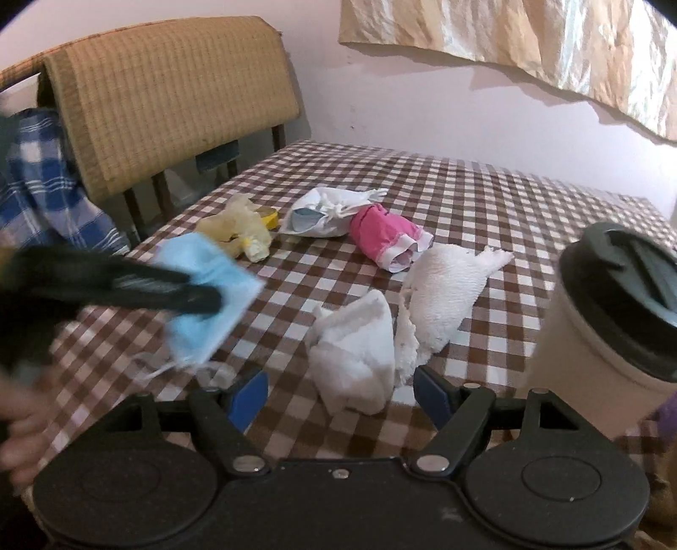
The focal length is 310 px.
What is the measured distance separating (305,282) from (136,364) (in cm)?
16.4

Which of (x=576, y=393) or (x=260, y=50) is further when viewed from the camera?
(x=260, y=50)

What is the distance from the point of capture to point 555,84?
62.9 cm

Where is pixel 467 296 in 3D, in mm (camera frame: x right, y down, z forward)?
(87, 0, 206)

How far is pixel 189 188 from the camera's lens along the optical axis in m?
1.39

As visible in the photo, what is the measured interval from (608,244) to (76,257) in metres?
0.20

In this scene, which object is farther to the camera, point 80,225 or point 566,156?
point 566,156

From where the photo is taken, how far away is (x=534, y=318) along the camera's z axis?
22.8 cm

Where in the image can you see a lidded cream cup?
[613, 317]

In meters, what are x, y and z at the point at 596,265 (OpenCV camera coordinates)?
(0.089, -0.011, 0.083)

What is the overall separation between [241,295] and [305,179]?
0.32 meters

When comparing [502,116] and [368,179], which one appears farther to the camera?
[502,116]

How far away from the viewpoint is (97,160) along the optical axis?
518mm

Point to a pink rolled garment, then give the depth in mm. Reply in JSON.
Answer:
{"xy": [385, 241], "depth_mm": 274}

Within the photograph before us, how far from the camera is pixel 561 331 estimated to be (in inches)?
4.16

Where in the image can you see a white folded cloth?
[356, 350]

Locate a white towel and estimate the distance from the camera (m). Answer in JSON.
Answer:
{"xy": [444, 296], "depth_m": 0.200}

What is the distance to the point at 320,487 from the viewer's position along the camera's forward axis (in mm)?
49

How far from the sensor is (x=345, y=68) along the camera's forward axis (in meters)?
0.94

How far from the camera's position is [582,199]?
16.41 inches

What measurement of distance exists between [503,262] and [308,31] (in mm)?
1189
